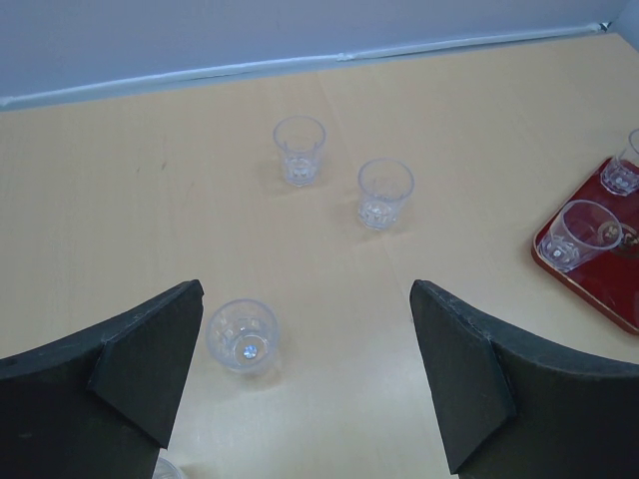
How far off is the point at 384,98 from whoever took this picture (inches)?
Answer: about 24.3 inches
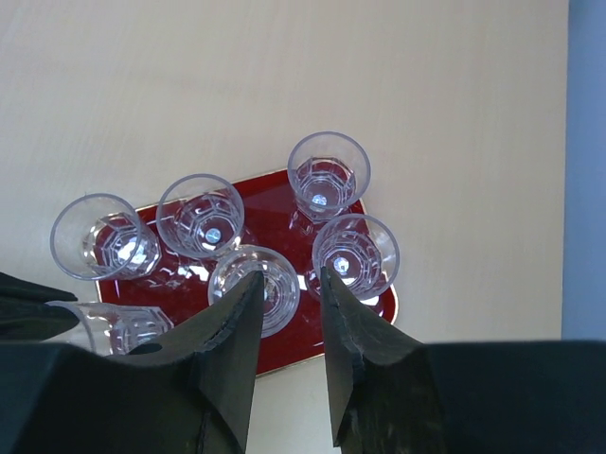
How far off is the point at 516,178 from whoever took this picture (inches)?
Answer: about 14.6 inches
